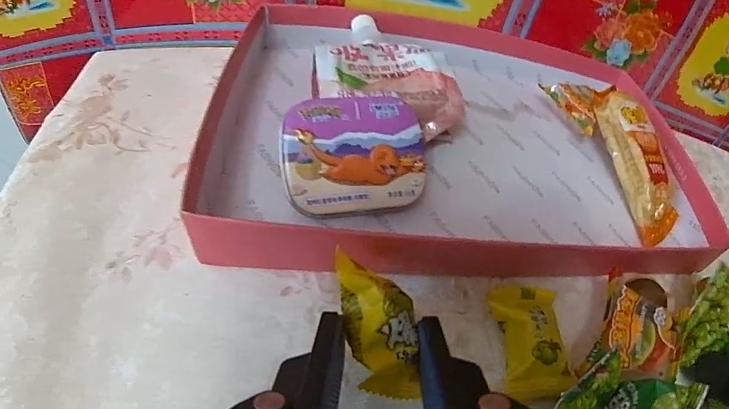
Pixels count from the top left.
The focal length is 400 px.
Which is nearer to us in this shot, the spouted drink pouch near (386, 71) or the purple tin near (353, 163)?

purple tin

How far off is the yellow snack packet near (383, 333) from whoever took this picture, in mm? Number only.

110

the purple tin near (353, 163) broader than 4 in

No.

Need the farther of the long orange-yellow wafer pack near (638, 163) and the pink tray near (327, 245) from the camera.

long orange-yellow wafer pack

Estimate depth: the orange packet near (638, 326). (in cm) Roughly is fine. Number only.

13

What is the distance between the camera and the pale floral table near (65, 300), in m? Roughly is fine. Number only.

0.12

